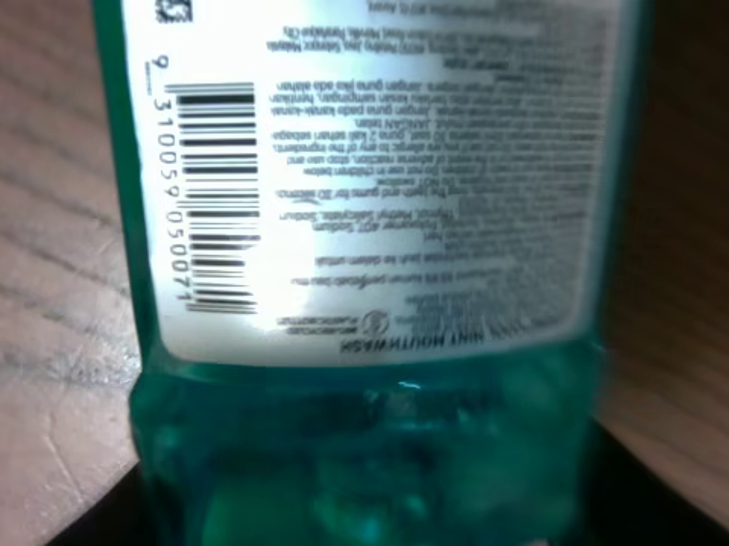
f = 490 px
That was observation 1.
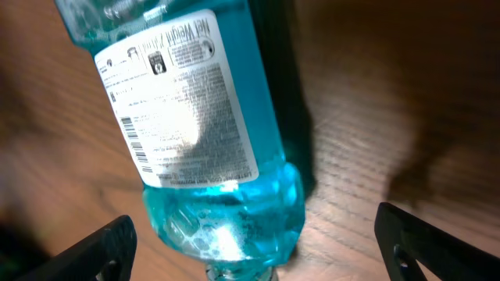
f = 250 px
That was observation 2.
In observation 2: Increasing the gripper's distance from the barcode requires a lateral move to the right.
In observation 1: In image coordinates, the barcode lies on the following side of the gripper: left.
